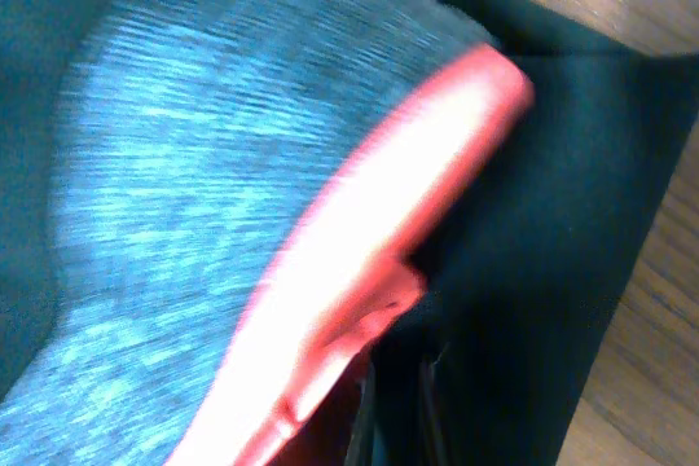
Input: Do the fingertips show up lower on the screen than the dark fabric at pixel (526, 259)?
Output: Yes
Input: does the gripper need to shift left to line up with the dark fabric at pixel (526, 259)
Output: No
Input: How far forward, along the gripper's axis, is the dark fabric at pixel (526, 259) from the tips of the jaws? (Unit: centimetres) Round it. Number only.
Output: 4
